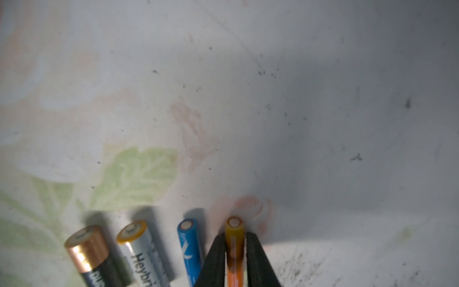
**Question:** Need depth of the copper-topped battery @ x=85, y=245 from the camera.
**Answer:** Looks like 81 mm.

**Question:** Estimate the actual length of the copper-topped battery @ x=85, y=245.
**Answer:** My estimate is 20 mm.

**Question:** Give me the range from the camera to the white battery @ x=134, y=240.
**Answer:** It's 79 mm away.

